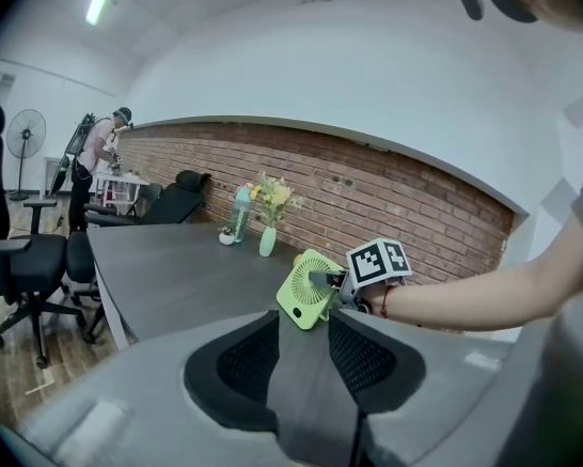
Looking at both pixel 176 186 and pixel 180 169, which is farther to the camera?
pixel 180 169

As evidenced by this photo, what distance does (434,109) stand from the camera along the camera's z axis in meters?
0.499

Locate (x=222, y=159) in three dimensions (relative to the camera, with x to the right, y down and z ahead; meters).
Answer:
(-0.534, -0.558, 1.139)

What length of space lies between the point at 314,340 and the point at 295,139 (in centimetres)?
101.9

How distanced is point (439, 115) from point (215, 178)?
1489 millimetres

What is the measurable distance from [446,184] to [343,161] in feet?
1.969

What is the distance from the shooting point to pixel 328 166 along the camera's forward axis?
2.824 feet

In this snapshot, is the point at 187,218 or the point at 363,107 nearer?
the point at 363,107

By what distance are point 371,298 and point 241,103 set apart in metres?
1.263

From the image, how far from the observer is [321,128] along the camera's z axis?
76.9 centimetres

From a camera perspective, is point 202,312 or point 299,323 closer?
point 202,312

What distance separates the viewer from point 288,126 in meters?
0.872

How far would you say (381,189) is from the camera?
765 mm

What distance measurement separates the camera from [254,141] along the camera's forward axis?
3.367ft

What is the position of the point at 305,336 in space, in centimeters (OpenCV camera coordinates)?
(2.8, 22.6, 32.0)

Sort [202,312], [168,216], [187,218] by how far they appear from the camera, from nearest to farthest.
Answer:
[202,312] < [168,216] < [187,218]

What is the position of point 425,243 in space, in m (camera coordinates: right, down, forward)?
(0.714, 0.054, 0.694)

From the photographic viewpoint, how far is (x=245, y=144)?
3.466 feet

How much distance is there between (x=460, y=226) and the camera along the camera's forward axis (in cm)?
60.7

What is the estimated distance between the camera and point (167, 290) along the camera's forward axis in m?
0.318

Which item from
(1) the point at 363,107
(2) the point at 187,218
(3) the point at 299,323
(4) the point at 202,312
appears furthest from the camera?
(2) the point at 187,218

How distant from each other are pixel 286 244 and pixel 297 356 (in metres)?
0.736

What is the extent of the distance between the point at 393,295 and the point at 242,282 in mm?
390
